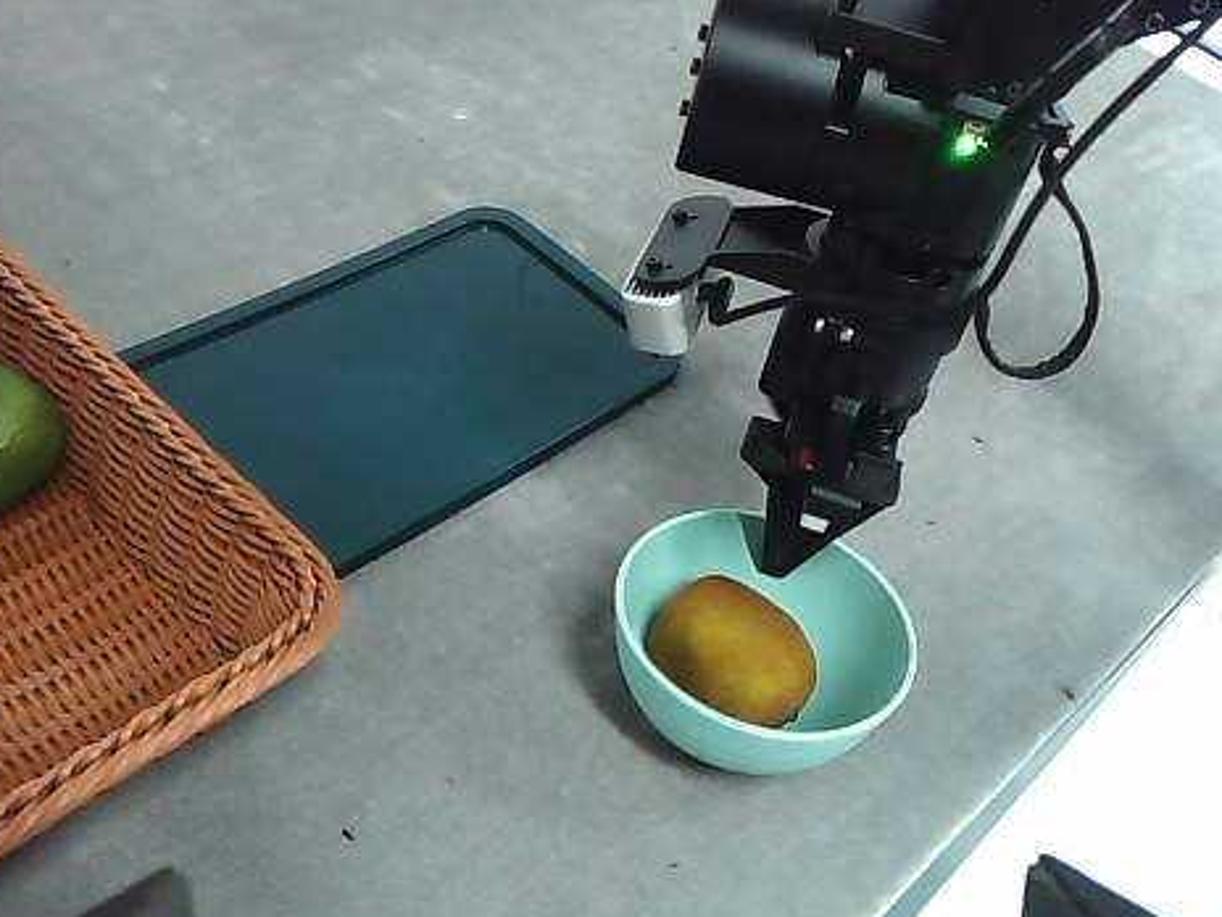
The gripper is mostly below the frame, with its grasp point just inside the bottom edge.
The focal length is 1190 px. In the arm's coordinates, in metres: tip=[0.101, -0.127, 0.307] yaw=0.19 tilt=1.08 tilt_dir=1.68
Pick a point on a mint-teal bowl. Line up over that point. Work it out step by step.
Mint-teal bowl: pixel (859, 625)
Spot straight below the gripper: below the image
Gap right in the image ~ 0.136 m
Gap up in the image ~ 0.255 m
Image right, in the arm's axes = (cos(yaw), sin(yaw)) = (cos(0.19), sin(0.19)) = (0.982, 0.189)
Image up, in the arm's axes = (-sin(yaw), cos(yaw)) = (-0.189, 0.982)
Move = gap right * image right + gap up * image up = 0.136 * (0.982, 0.189) + 0.255 * (-0.189, 0.982) = (0.085, 0.276) m
Goal = tip + move = (0.101, -0.127) + (0.085, 0.276) = (0.186, 0.149) m
Length of the move = sqrt(0.085**2 + 0.276**2) = 0.289 m
Lined up already (within 0.02 m)? 0.289 >= 0.02, so no
